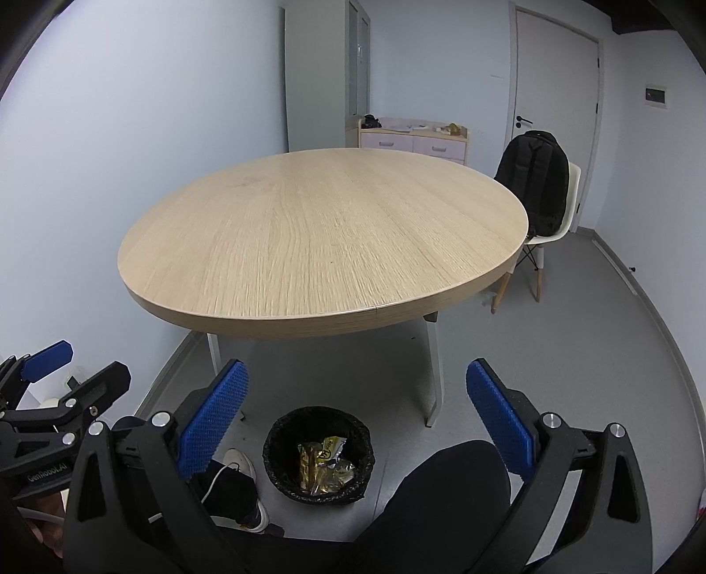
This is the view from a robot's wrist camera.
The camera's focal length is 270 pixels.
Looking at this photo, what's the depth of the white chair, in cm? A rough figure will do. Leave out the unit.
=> 97
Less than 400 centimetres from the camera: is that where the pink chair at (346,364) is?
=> Pink chair not found.
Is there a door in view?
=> Yes.
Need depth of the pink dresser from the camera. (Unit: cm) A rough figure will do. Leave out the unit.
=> 167
